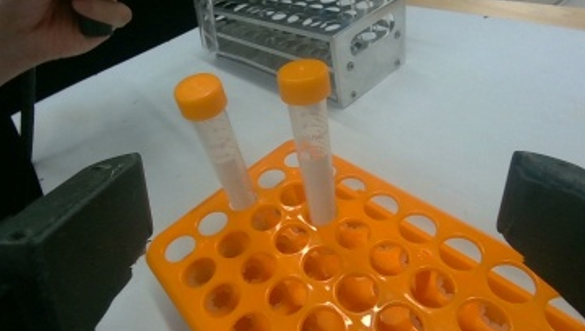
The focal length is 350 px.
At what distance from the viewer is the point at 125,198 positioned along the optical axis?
0.078 m

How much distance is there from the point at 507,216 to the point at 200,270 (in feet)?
0.491

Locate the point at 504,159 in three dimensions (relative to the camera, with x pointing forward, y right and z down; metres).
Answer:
(0.252, 0.154, -0.004)

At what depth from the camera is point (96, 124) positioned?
1.389 feet

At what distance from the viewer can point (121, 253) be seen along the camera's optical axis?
0.076m

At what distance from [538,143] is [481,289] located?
6.63 inches

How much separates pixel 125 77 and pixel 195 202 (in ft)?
1.020

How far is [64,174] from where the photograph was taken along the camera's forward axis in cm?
36.1

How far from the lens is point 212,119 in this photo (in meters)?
0.154

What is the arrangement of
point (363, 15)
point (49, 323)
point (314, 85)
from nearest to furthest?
point (49, 323) < point (314, 85) < point (363, 15)

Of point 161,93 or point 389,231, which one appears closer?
point 389,231

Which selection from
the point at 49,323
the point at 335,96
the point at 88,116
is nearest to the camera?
the point at 49,323

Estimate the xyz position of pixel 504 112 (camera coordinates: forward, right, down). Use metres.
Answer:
(0.289, 0.176, -0.044)

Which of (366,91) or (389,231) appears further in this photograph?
(366,91)

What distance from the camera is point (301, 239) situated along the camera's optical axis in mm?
186

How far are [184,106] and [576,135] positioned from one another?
10.82 inches

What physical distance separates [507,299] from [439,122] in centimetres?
18.3

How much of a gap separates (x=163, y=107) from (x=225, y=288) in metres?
0.302

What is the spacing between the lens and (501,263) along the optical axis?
0.150 m

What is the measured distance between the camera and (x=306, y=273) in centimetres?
16.9

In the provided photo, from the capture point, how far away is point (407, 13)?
465 millimetres

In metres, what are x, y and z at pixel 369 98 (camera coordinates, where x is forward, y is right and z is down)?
(0.345, 0.076, -0.066)

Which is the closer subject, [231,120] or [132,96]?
[231,120]
